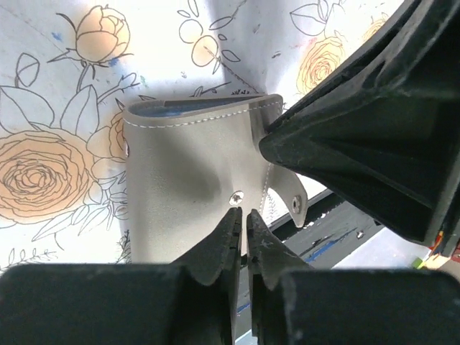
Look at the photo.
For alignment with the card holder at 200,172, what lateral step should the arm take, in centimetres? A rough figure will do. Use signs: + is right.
-2
